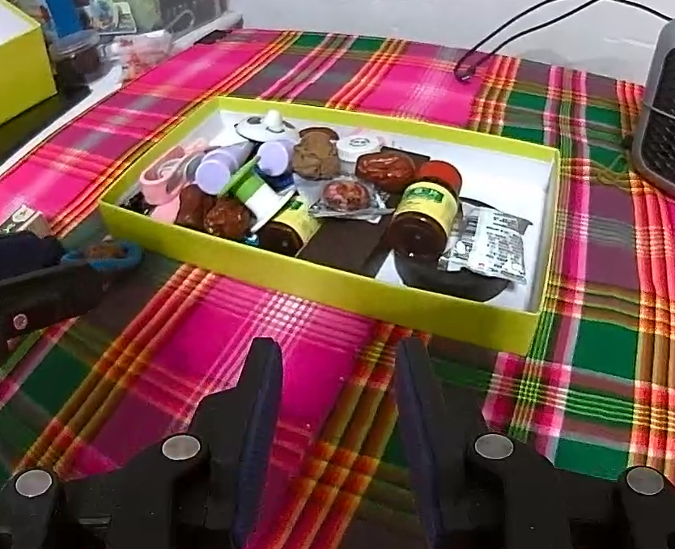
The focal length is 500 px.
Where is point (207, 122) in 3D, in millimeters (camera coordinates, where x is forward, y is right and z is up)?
(393, -109, 125)

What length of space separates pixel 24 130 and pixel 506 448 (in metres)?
0.570

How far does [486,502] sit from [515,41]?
26.05 inches

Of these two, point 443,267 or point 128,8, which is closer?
point 443,267

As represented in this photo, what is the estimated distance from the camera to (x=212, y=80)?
50.7cm

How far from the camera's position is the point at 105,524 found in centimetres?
6.8

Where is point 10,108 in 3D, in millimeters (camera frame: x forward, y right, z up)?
(474, -389, 184)

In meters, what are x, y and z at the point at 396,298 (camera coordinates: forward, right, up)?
(0.246, 0.029, -0.012)

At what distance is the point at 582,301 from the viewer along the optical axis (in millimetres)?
263

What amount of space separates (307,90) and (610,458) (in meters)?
0.409

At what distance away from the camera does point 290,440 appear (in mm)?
222

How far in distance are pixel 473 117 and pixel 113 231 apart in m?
0.309

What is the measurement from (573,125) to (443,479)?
0.408 meters

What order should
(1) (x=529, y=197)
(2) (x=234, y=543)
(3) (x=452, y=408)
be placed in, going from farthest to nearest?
(1) (x=529, y=197) → (3) (x=452, y=408) → (2) (x=234, y=543)

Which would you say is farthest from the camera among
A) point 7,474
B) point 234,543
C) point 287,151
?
point 287,151

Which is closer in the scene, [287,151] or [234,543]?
[234,543]

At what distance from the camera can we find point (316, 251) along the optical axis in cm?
26.8

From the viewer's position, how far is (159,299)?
287 millimetres

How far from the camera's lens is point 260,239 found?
27.6 centimetres

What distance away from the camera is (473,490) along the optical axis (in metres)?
0.075

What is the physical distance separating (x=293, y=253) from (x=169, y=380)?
0.096m

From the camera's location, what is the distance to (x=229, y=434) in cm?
8.8

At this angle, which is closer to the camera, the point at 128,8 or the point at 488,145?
the point at 488,145
